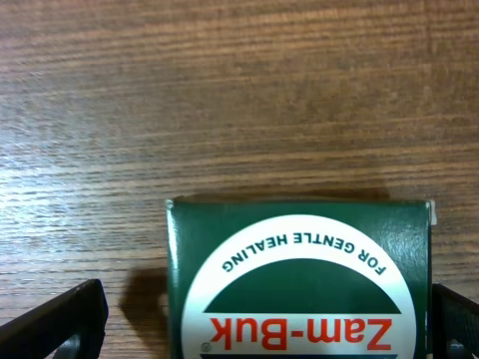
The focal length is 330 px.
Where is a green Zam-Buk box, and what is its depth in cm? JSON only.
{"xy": [299, 274], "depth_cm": 7.9}
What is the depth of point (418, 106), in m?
0.107
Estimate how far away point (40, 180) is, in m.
0.108
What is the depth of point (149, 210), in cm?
10.8
